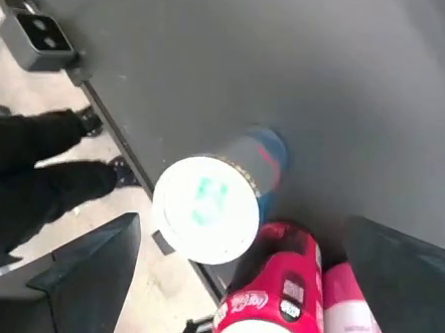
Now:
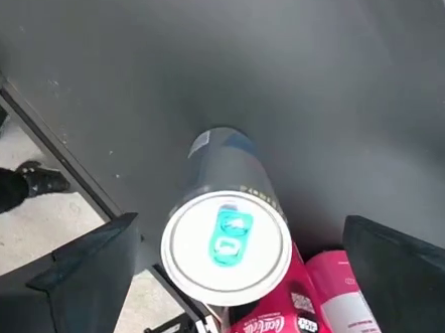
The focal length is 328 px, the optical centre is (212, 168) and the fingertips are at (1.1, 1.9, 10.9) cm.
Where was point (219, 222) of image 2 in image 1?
[202, 185]
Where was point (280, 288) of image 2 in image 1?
[275, 272]
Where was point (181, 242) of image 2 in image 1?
[171, 199]
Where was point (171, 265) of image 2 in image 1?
[162, 217]
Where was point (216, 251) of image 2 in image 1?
[197, 210]
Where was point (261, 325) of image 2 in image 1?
[246, 299]
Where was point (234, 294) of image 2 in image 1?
[210, 252]
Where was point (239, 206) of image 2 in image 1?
[219, 173]
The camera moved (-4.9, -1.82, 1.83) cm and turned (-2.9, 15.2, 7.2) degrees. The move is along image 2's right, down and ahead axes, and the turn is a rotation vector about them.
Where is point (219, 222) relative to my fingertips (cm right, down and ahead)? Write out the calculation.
Same point in image 1: (202, 185)
Lens distortion: small
Corrected for the turn = (202, 185) rotated by (2.9, -15.2, -7.2) degrees = (114, 176)
Shift in x = 114 − 219 = -105 px
Pixels from centre = 114 − 212 = -98 px
Depth = (focal length × move right − pixels from centre × move ahead) / shift = (328 × (-4.9) − (-98) × 1.83) / (-105) = (-1607.2 − (-179.34)) / (-105) = -1427.86 / (-105) = 13.6 cm
Right of the camera = (x − centre x) × depth / focal length = (219 − 212) × 13.6 / 328 = 0.3 cm
Down from the camera = (y − centre y) × depth / focal length = (222 − 168) × 13.6 / 328 = 2.2 cm
Offset = (right, down, depth) − fingertips = (0.3, 2.2, 13.6) − (1.1, 1.9, 10.9) = (-0.8, 0.3, 2.7) cm
Is that point where the fingertips would close? no
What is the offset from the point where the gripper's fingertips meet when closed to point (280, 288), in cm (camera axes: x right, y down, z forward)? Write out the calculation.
Same point in image 1: (275, 272)
Lens distortion: small
Corrected for the turn = (275, 272) rotated by (2.9, -15.2, -7.2) degrees = (198, 249)
Shift in x = 198 − 280 = -82 px
Pixels from centre = 198 − 212 = -14 px
Depth = (focal length × move right − pixels from centre × move ahead) / shift = (328 × (-4.9) − (-14) × 1.83) / (-82) = (-1607.2 − (-25.62)) / (-82) = -1581.58 / (-82) = 19.3 cm
Right of the camera = (x − centre x) × depth / focal length = (280 − 212) × 19.3 / 328 = 4.0 cm
Down from the camera = (y − centre y) × depth / focal length = (288 − 168) × 19.3 / 328 = 7.1 cm
Offset = (right, down, depth) − fingertips = (4.0, 7.1, 19.3) − (1.1, 1.9, 10.9) = (2.9, 5.2, 8.4) cm
Is that point where the fingertips would close? no
